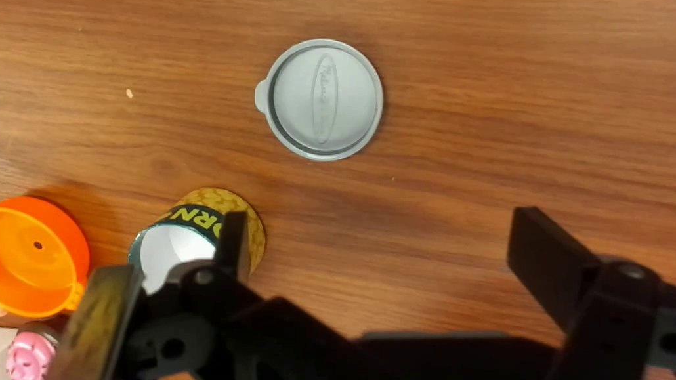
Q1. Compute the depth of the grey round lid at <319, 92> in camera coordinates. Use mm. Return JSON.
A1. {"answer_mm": 261}

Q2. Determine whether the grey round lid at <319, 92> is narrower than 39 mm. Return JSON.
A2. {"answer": false}

